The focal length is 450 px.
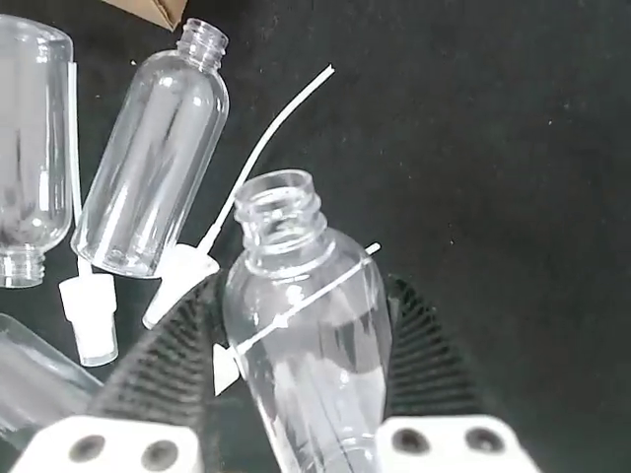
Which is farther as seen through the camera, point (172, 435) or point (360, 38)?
point (360, 38)

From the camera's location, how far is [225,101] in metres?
0.203

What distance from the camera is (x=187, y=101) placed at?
0.628 feet

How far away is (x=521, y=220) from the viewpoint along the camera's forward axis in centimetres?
23.6

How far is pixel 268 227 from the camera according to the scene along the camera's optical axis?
11.4 centimetres

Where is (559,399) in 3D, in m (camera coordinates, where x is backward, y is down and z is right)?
(-0.247, 0.093, 0.137)

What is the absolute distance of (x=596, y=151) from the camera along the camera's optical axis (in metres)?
0.235

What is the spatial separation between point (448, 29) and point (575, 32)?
0.218 ft

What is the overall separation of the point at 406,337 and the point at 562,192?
0.176 metres

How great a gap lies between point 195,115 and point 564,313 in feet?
0.704

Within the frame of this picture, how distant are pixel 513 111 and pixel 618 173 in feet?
0.219

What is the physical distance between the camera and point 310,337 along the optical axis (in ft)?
0.381

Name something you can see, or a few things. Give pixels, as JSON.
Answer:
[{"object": "clear bottle", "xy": [307, 336]}]

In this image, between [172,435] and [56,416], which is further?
[56,416]

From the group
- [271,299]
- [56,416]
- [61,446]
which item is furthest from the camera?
[56,416]

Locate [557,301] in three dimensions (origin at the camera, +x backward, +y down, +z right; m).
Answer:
(-0.241, 0.037, 0.133)

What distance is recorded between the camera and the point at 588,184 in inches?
9.30

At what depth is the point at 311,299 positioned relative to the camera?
0.378ft
